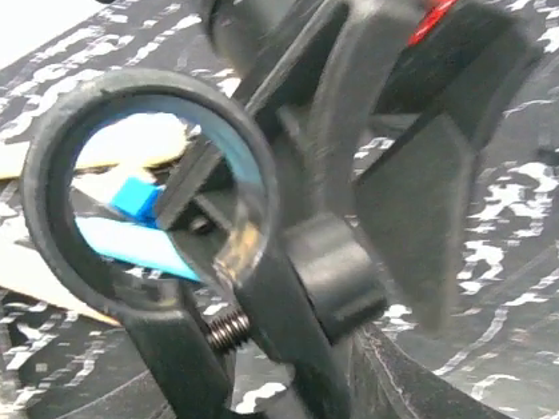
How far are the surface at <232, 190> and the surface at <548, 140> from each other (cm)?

Around 35.4 centimetres.

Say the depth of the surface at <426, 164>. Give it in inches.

Around 8.2 inches.

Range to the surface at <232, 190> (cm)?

Around 16.1 centimetres.

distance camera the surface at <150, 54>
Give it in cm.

Around 60.9 centimetres.

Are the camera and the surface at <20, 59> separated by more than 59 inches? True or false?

False.

